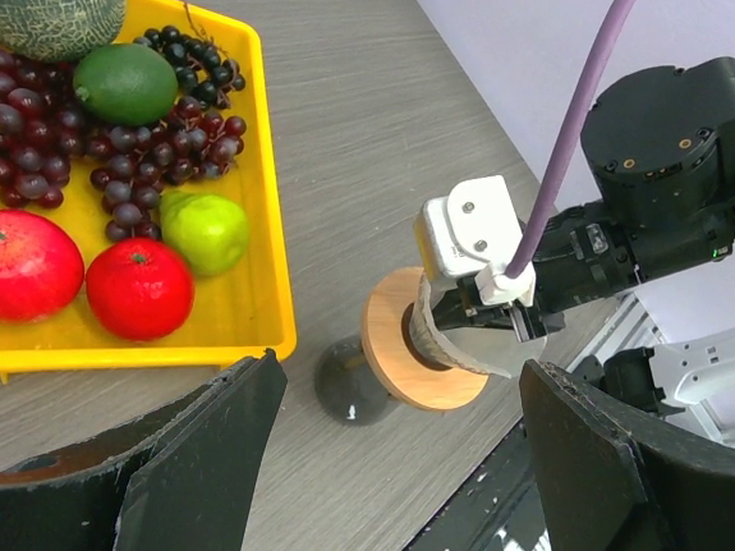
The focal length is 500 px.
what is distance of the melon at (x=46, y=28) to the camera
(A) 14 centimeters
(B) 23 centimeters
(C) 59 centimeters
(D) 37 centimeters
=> D
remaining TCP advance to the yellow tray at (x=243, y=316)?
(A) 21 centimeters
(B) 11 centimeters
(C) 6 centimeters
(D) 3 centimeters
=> A
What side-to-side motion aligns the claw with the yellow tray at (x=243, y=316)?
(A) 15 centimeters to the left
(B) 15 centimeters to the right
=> A
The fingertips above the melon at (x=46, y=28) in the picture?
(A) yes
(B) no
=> B
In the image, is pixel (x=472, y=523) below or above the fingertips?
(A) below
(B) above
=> A
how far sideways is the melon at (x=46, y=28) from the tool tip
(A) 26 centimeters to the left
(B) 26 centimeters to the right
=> A
